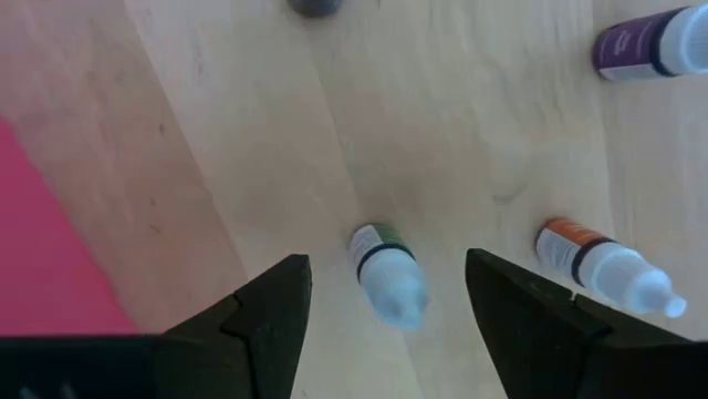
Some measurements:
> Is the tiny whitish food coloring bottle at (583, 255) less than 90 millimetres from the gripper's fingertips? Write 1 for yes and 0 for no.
1
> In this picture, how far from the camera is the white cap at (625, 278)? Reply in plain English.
104 millimetres.
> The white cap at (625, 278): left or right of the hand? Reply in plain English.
The answer is right.
